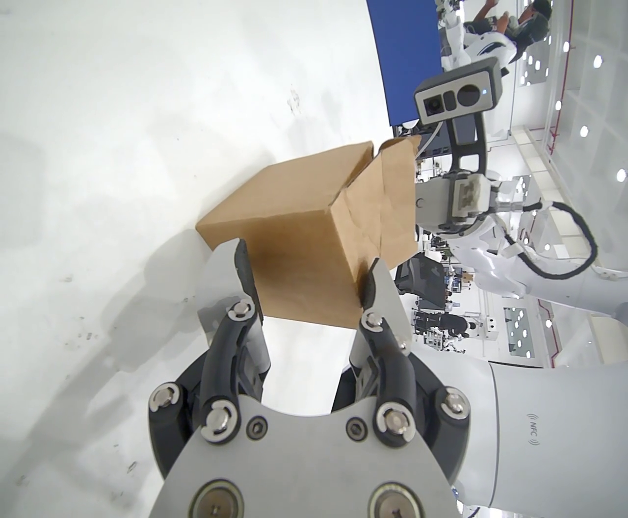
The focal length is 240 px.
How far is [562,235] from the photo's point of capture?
4.565 m

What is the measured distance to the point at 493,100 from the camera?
17.8cm

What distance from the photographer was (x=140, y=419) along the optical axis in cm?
10.0

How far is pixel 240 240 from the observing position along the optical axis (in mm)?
111

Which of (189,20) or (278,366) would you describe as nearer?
(189,20)

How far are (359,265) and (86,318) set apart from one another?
116 mm

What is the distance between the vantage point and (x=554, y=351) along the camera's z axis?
14.916 ft

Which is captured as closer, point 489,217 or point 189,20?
point 189,20

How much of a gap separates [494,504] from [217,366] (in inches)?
18.23

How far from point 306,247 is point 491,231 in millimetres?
276

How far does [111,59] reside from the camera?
0.088 m

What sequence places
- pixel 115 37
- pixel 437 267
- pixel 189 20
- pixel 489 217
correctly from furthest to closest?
pixel 437 267 → pixel 489 217 → pixel 189 20 → pixel 115 37

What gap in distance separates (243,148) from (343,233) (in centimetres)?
10.2

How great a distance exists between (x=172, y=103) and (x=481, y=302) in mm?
7327

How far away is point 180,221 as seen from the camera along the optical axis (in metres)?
0.118

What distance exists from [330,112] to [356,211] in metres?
0.227

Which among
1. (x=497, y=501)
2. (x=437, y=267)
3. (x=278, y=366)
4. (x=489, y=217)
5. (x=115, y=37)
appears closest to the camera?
(x=115, y=37)

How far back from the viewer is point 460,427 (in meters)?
0.063

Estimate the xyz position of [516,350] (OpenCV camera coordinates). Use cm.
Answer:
(482.2, 194.0, 507.9)

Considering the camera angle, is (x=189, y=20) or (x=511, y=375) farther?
(x=511, y=375)

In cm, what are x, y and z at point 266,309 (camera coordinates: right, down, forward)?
(-2.5, 2.9, 15.5)

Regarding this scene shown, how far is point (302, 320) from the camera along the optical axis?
5.82 inches

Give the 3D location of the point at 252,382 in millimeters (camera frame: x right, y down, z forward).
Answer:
(-19, 42, 84)
